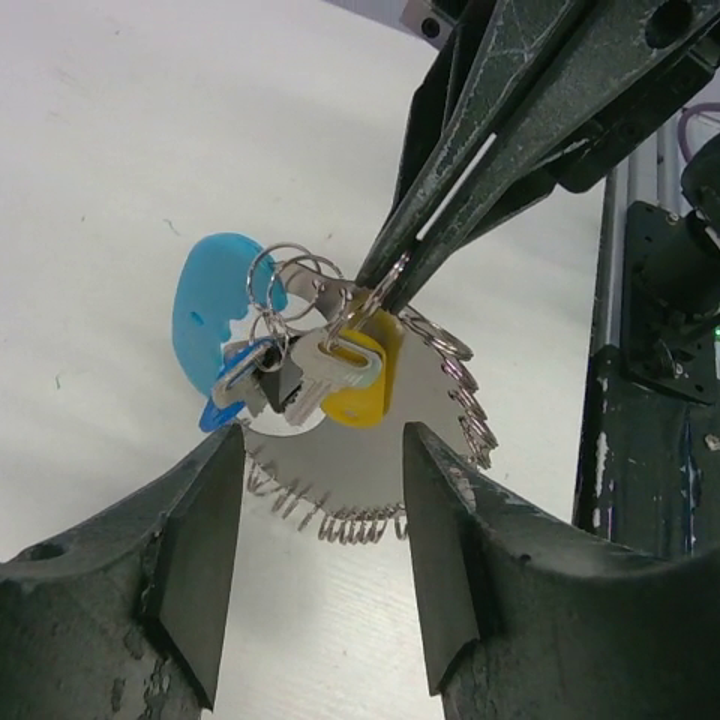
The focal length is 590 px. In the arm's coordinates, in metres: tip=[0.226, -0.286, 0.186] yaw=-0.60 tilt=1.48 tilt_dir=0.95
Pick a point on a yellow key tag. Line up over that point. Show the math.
Yellow key tag: at (353, 405)
Going straight down, the gripper lands at: (270, 592)
Offset right in the image ≈ 0.011 m
Offset up in the image ≈ 0.015 m
Image right, in the arm's axes = (cos(yaw), sin(yaw)) = (cos(-0.60), sin(-0.60)) = (0.825, -0.565)
Image up, in the arm's axes = (-sin(yaw), cos(yaw)) = (0.565, 0.825)
Move = offset right × image right + offset up × image up = 0.011 × (0.825, -0.565) + 0.015 × (0.565, 0.825) = (0.018, 0.006) m
New position = tip + move = (0.226, -0.286) + (0.018, 0.006) = (0.244, -0.280) m
Length of the move = √(0.018² + 0.006²) = 0.019 m
Lined up already (within 0.02 m)? 0.019 < 0.02, so yes
